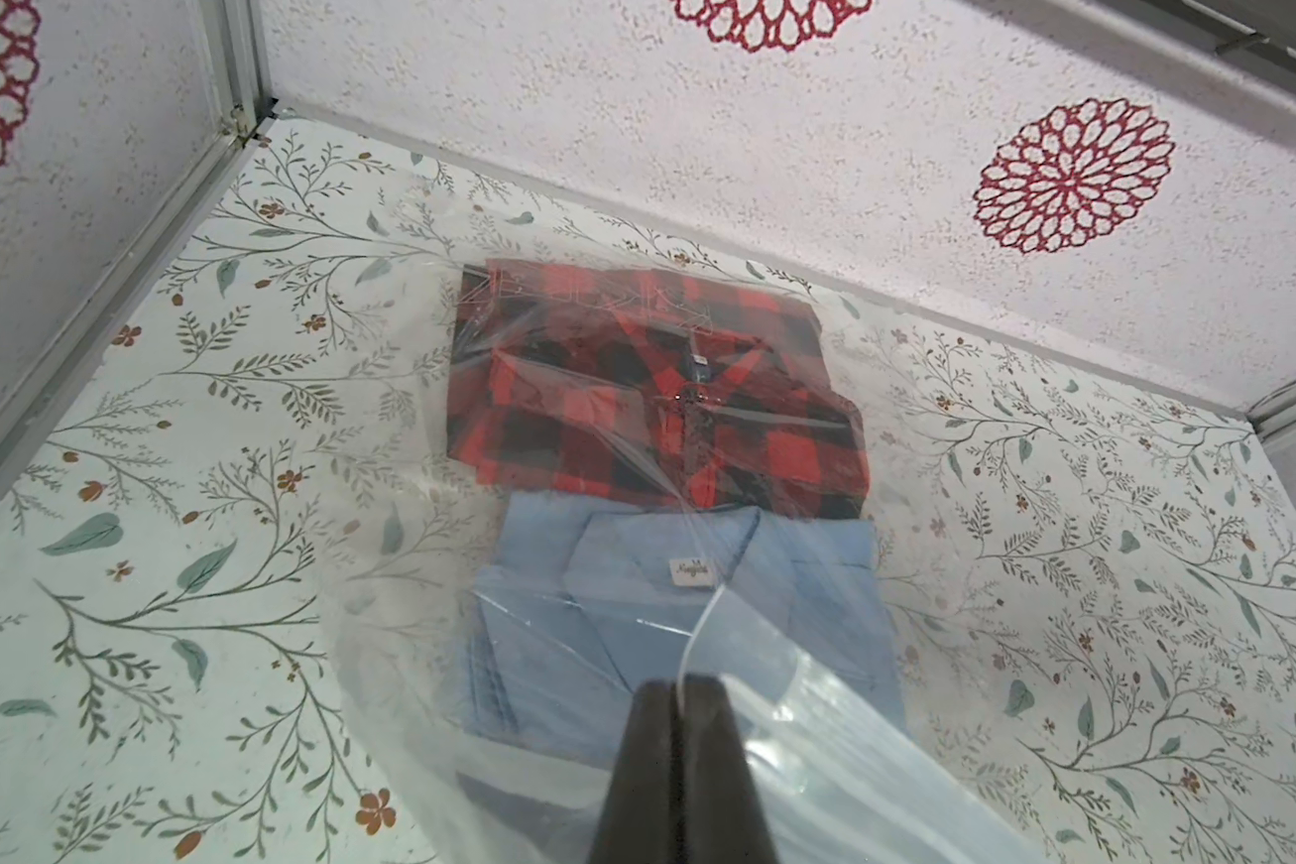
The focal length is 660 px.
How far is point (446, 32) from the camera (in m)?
0.54
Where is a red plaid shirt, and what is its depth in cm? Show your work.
Location: (638, 386)
Edges: (451, 372), (851, 402)
Apparent size = sqrt((851 - 451)^2 + (402 - 372)^2) = 401 px
True size: about 32.0 cm
Depth = focal length * true size / apparent size = 660 * 32.0 / 401 = 52.7 cm
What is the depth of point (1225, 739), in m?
0.52
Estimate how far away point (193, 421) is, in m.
0.40
